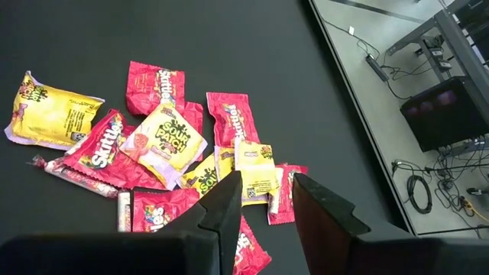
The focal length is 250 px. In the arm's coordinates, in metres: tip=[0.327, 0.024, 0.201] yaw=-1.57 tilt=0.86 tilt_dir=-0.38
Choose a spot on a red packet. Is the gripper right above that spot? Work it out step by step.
Red packet: at (228, 105)
Going straight down, the gripper lands at: (185, 222)
Offset right in the picture: about 0.044 m
Offset up in the picture: about 0.164 m
Picture right, in the arm's axes = (cos(yaw), sin(yaw)) = (cos(-1.57), sin(-1.57)) = (0.001, -1.000)
Picture up, in the arm's axes = (-sin(yaw), cos(yaw)) = (1.000, 0.001)
Move = offset right * picture right + offset up * picture up = 0.044 * (0.001, -1.000) + 0.164 * (1.000, 0.001) = (0.164, -0.044) m
Goal = tip + move = (0.327, 0.024) + (0.164, -0.044) = (0.491, -0.020) m
Length of the move = sqrt(0.164^2 + (-0.044)^2) = 0.170 m
Lined up (within 0.02 m)? 0.170 >= 0.02, so no
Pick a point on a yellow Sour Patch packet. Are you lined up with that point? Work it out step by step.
Yellow Sour Patch packet: at (254, 156)
Going straight down, the gripper lands at: (185, 222)
Offset right in the picture: about 0.080 m
Offset up in the picture: about 0.087 m
Picture right, in the arm's axes = (cos(yaw), sin(yaw)) = (cos(-1.57), sin(-1.57)) = (0.001, -1.000)
Picture up, in the arm's axes = (-sin(yaw), cos(yaw)) = (1.000, 0.001)
Move = offset right * picture right + offset up * picture up = 0.080 * (0.001, -1.000) + 0.087 * (1.000, 0.001) = (0.087, -0.080) m
Goal = tip + move = (0.327, 0.024) + (0.087, -0.080) = (0.414, -0.056) m
Length of the move = sqrt(0.087^2 + (-0.080)^2) = 0.118 m
Lined up (within 0.02 m)? 0.118 >= 0.02, so no
